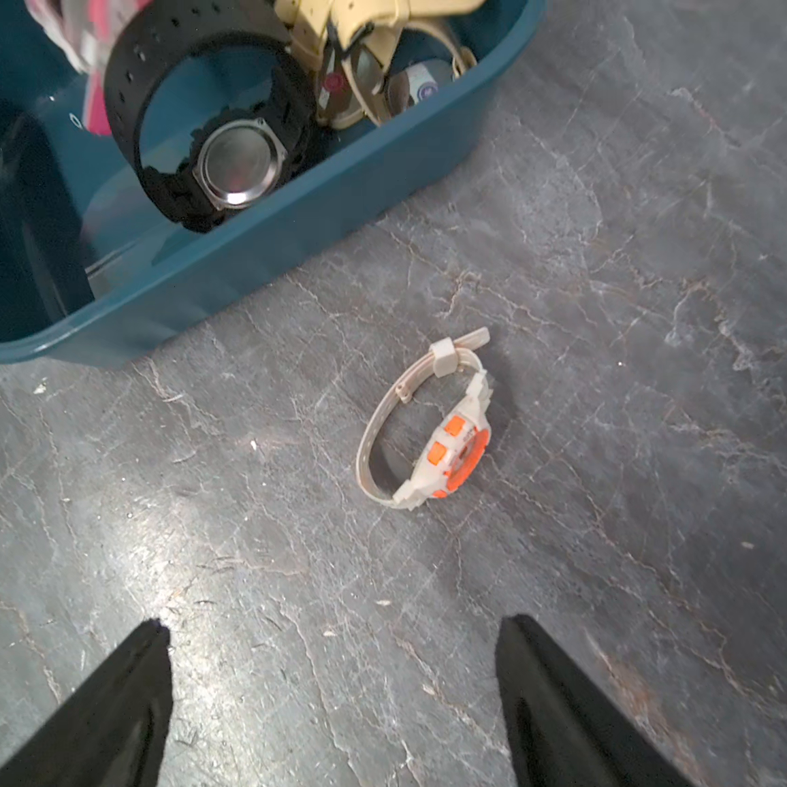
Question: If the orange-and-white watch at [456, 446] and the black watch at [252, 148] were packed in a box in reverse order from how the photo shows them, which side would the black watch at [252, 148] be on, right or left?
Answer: Right.

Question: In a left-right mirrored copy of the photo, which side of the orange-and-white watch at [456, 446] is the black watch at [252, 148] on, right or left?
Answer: Right.

